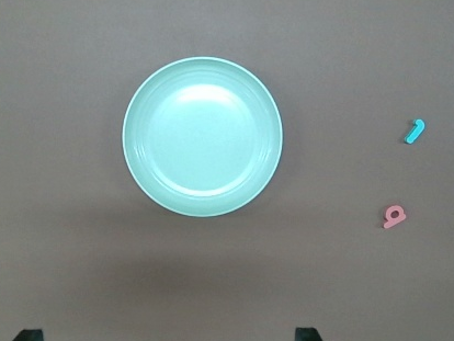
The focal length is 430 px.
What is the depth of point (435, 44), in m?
0.536
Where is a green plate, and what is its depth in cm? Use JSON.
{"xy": [202, 123], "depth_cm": 54.2}
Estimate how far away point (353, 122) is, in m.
0.550
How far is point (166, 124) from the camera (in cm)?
54.1
